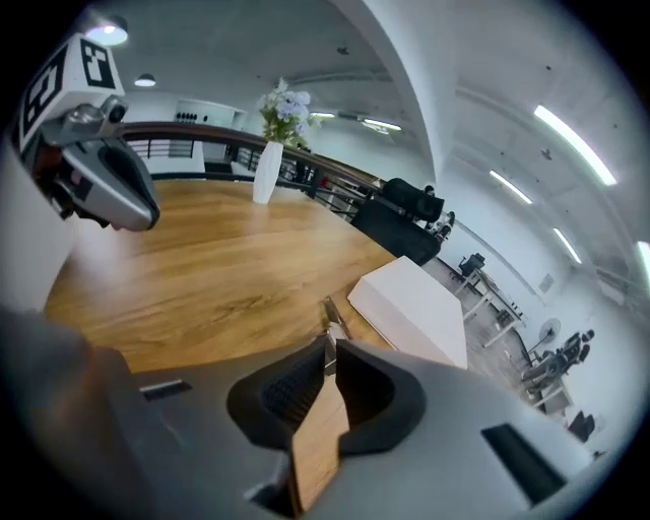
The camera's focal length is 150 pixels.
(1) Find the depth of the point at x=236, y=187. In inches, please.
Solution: 21.0 in.
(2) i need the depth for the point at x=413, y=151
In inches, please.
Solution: 147.4 in.
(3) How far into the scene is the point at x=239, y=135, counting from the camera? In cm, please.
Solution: 52.3 cm.
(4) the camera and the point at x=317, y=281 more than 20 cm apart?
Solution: Yes.
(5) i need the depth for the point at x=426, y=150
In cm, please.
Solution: 224.0 cm.
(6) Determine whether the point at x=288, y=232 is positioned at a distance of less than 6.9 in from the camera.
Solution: No.
